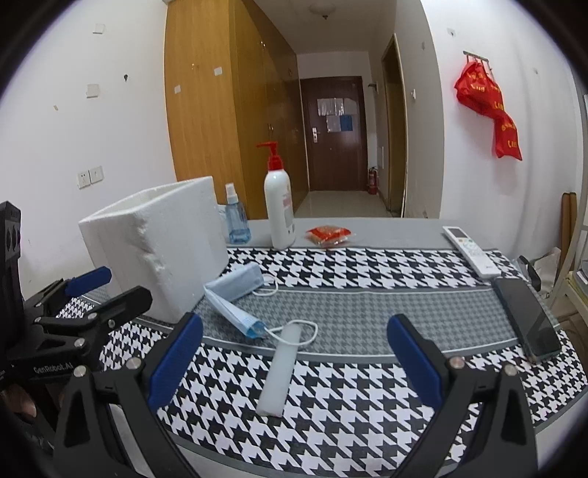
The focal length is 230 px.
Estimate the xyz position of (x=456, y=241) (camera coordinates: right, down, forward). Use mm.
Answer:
(316, -17, 357)

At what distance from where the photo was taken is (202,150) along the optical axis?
139.4cm

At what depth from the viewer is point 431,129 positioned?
3.604 ft

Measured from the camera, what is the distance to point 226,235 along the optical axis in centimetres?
52.7

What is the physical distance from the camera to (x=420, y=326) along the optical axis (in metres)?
0.225

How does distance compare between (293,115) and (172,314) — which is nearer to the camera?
(172,314)

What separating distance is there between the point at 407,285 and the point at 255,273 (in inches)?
8.69

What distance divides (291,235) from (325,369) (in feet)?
0.925

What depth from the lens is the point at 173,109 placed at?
4.140 ft

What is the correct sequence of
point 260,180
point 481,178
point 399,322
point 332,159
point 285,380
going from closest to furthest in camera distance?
point 399,322, point 285,380, point 481,178, point 260,180, point 332,159

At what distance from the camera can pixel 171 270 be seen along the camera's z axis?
25.0cm

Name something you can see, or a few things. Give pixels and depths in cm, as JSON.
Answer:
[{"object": "blue face masks", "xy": [242, 282], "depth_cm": 29.9}, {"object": "white foam strip", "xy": [281, 371], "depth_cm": 19.2}, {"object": "houndstooth table cover", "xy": [368, 405], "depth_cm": 15.6}]

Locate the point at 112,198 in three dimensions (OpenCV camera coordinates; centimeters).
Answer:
(-106.6, -30.4, 97.3)

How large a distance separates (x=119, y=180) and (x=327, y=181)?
10.807 feet

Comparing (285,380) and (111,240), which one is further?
(111,240)

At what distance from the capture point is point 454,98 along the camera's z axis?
80.8 cm

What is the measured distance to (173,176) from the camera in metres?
1.499

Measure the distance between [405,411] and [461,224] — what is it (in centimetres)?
51.6
